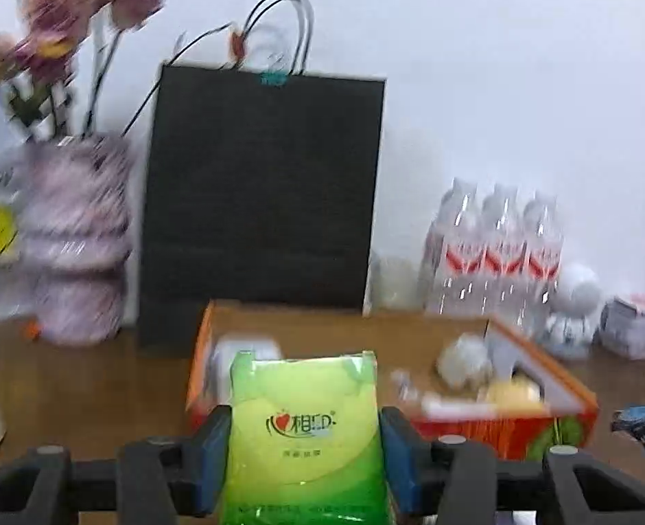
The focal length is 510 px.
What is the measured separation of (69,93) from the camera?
45.7cm

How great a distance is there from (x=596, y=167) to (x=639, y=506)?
73.9 centimetres

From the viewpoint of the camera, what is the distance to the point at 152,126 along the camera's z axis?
50.7 cm

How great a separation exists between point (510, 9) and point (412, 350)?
482 mm

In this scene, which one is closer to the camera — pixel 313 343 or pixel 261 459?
pixel 261 459

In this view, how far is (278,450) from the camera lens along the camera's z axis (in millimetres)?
129

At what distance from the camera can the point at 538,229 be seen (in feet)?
2.17

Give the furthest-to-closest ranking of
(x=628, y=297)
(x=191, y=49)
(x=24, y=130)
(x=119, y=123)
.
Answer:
(x=628, y=297)
(x=119, y=123)
(x=191, y=49)
(x=24, y=130)

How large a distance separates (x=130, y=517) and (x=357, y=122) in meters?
0.50

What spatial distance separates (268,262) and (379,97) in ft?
0.69

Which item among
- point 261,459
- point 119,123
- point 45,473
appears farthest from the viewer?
point 119,123

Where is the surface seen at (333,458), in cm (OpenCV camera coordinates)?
(0.3, 5.1, 12.6)

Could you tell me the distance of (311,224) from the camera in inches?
21.49

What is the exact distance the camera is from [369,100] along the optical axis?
523mm

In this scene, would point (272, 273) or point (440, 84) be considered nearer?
point (272, 273)

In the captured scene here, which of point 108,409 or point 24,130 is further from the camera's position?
point 24,130

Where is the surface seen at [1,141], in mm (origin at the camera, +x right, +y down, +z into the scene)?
(-409, -161, 553)

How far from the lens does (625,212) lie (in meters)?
0.71

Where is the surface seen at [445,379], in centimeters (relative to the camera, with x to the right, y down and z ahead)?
(13.3, 12.4, 53.0)

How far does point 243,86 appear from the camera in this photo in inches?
20.52

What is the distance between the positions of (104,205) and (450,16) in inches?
19.43

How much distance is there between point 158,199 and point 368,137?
0.23 m

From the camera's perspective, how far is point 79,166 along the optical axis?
490mm
